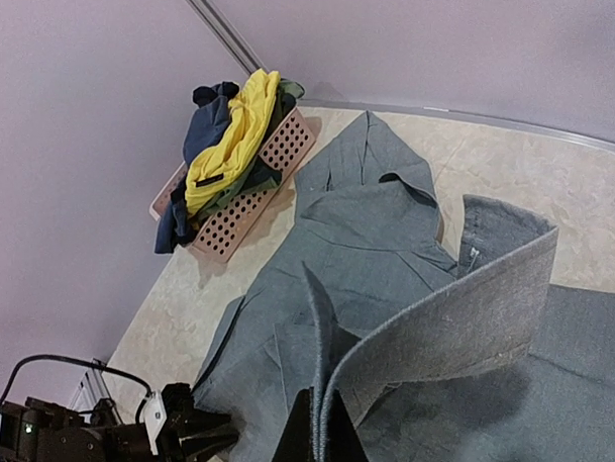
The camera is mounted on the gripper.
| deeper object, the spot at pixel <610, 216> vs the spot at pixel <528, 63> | the spot at pixel <528, 63> |
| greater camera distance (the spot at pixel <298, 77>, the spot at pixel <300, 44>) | the spot at pixel <298, 77> |
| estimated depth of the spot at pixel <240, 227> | 55 centimeters |
